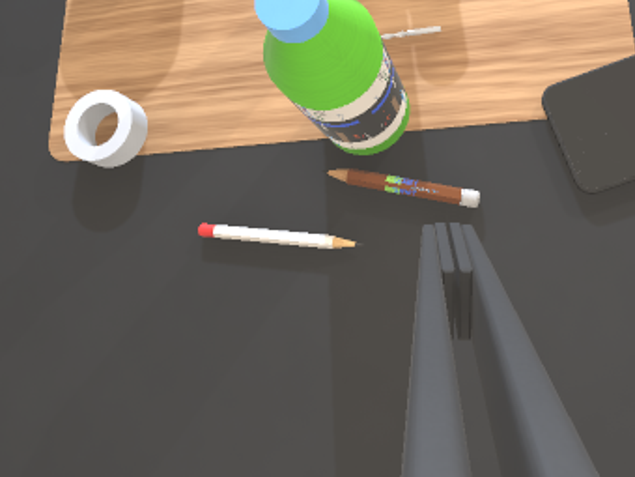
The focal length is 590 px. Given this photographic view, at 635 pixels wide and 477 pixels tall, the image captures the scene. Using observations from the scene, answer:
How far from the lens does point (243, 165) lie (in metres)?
0.413

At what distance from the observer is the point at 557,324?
33.6 cm

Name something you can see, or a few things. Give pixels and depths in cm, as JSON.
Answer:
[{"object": "pencil", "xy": [408, 186], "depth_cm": 36.4}]

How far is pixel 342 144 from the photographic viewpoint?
370 millimetres

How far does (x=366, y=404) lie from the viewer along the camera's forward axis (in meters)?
0.367

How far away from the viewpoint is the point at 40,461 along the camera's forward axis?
0.430 metres

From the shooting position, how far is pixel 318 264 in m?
0.387
